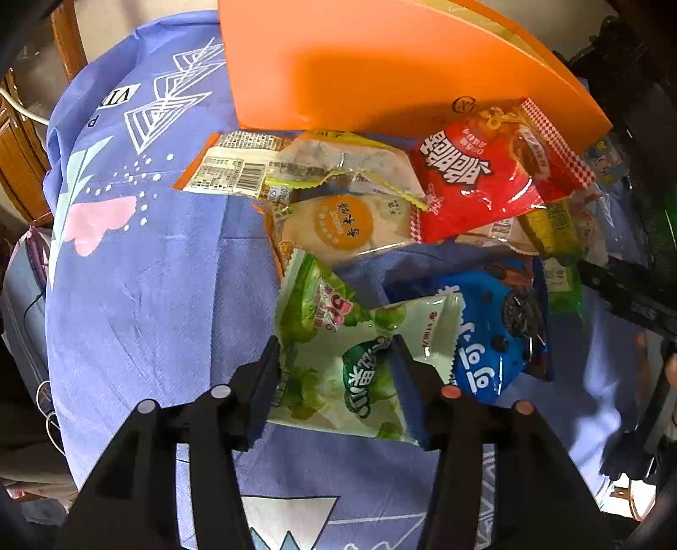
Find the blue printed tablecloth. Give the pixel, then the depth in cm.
(148, 296), 13.4 centimeters
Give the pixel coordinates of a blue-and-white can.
This image doesn't seem to have a blue-and-white can in it.
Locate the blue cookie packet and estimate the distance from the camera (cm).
(490, 334), 11.9 centimeters
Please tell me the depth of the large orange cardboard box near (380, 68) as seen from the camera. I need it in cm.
The camera is 11.8 centimeters from the large orange cardboard box near (380, 68).
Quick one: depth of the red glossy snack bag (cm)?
It's 12.0 centimeters away.
